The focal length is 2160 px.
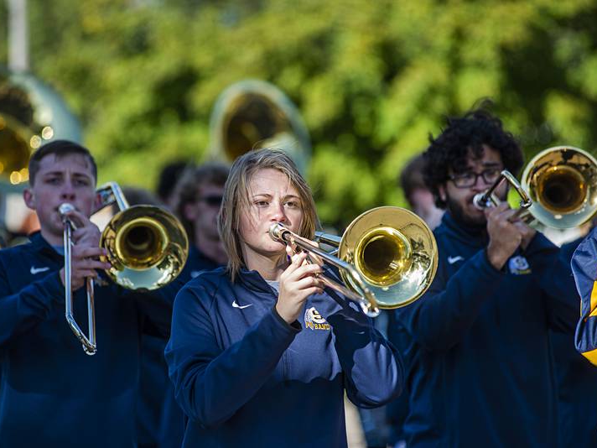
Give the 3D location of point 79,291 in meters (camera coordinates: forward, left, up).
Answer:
(8.98, 0.91, -0.28)

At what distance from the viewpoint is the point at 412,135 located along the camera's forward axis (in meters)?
23.2

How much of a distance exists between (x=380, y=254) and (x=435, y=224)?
5264mm

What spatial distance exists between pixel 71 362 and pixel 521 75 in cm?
1555

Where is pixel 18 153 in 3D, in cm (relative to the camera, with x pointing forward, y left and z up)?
(1788, 232, 58)

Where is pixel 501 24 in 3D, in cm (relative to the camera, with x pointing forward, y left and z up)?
(2226, -210, 205)

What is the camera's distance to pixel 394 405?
1298 cm

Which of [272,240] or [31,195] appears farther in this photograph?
[31,195]

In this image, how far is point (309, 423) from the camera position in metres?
6.43

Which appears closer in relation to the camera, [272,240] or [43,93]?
[272,240]

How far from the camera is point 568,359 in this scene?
10.4 metres

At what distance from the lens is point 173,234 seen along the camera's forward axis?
9.29m

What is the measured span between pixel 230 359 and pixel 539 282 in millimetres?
3051

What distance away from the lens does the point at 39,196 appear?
935cm

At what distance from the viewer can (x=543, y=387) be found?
8.66 metres

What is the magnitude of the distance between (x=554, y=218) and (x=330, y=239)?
99.9 inches

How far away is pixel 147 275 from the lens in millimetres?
8942

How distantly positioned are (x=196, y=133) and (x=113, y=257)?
17869mm

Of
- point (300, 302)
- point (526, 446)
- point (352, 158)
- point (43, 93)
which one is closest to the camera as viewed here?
point (300, 302)

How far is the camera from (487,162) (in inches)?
371

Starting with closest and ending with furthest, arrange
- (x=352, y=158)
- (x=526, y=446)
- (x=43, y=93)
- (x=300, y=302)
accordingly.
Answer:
(x=300, y=302) < (x=526, y=446) < (x=43, y=93) < (x=352, y=158)

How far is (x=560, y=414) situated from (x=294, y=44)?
14819 mm

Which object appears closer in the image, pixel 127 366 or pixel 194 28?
pixel 127 366
